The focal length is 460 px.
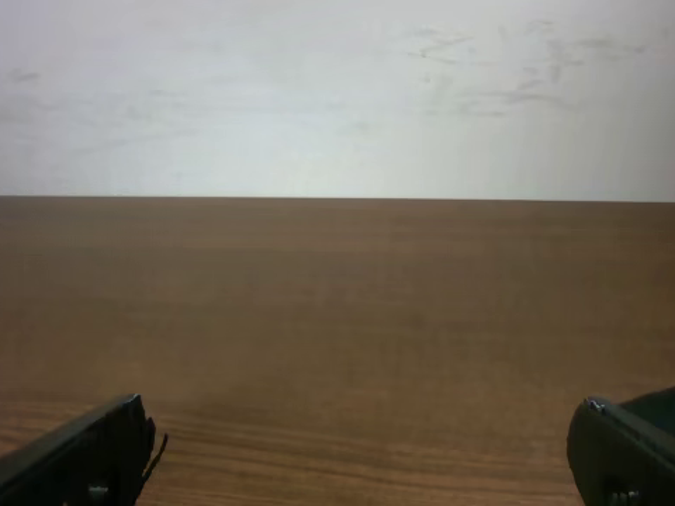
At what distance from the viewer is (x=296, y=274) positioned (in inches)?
18.57

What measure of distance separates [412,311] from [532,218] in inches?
9.58

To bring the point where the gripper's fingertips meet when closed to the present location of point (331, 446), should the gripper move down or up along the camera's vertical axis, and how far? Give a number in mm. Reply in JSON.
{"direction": "down", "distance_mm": 89}

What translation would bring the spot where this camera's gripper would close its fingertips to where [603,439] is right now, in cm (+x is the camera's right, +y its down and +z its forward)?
(4.5, 0.0, -1.4)

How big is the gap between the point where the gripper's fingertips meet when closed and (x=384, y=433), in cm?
21.9

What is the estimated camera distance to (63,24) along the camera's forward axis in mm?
580

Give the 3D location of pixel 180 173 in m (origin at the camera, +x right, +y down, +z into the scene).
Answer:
(-0.221, -0.112, 0.655)

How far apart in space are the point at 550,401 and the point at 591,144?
14.70 inches

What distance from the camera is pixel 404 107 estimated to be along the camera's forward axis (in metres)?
0.561

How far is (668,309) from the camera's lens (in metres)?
0.381

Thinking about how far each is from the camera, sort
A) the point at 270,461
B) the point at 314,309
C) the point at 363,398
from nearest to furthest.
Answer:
1. the point at 270,461
2. the point at 363,398
3. the point at 314,309

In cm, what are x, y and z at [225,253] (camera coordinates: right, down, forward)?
(-12.5, 0.1, 52.0)

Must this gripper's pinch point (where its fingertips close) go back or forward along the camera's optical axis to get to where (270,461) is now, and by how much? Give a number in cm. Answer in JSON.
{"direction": "forward", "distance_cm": 18.9}

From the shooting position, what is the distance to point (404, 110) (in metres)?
0.563

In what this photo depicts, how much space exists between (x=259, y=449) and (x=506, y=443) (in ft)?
0.514

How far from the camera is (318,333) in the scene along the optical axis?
388mm

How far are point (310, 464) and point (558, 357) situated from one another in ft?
0.667

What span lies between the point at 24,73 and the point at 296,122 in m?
0.369

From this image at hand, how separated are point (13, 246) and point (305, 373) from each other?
17.56 inches

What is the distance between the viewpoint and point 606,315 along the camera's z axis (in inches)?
15.02

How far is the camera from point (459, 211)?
0.578 meters

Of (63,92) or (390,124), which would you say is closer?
(390,124)

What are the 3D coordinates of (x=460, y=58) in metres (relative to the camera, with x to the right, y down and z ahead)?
(0.144, -0.227, 0.524)

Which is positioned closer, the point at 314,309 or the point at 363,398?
the point at 363,398

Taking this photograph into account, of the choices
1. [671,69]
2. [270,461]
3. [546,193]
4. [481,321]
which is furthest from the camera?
[546,193]

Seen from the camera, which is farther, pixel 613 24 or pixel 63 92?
pixel 63 92

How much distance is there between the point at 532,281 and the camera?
43.3 centimetres
